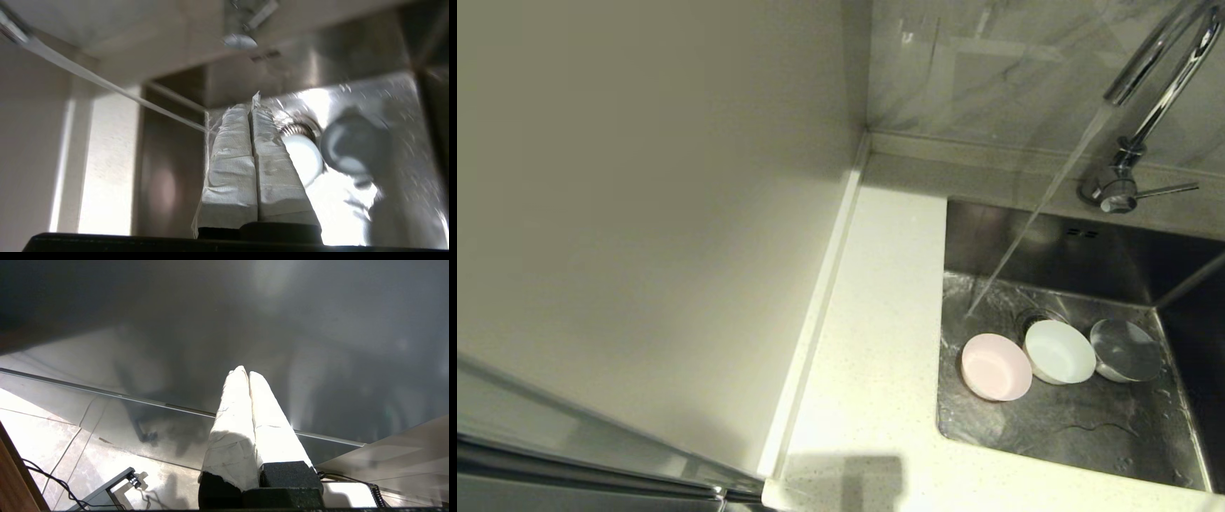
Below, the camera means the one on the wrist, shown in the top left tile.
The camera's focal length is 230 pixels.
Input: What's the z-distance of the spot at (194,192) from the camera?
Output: approx. 22.7 inches
